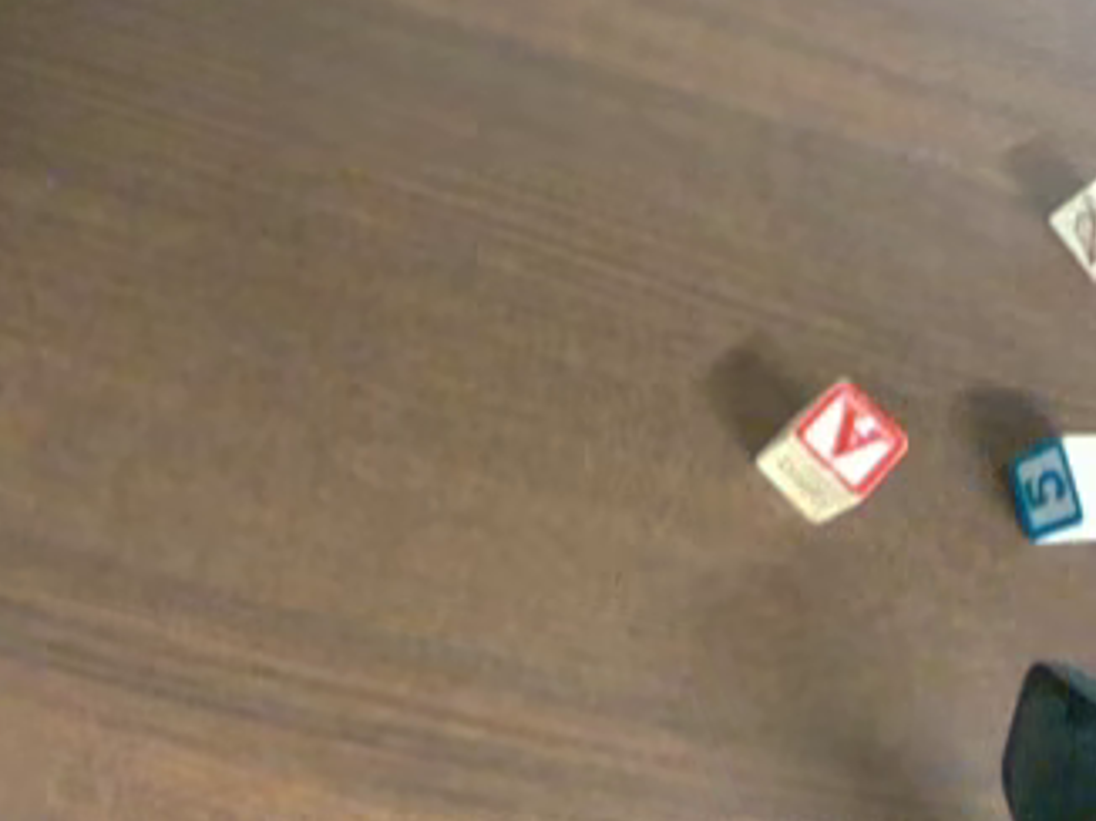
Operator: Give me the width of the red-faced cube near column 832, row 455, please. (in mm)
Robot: about 41 millimetres
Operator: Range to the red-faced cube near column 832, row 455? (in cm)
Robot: about 34.9 centimetres
